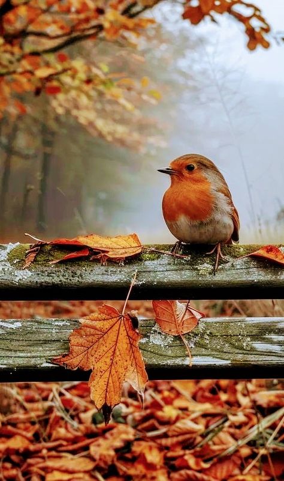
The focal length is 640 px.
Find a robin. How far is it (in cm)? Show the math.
Position in the image: (200, 204)
Edges: (181, 156), (217, 268)
Size in the image = sqrt((217 - 181)^2 + (268 - 156)^2) = 118 px
Actual size: about 12.3 cm
Depth = focal length * actual size / size in the image = 640 * 12.3 / 118 = 66.7 cm
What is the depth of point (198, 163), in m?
0.685
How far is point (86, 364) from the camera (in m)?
0.608
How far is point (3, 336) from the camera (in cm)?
65.3
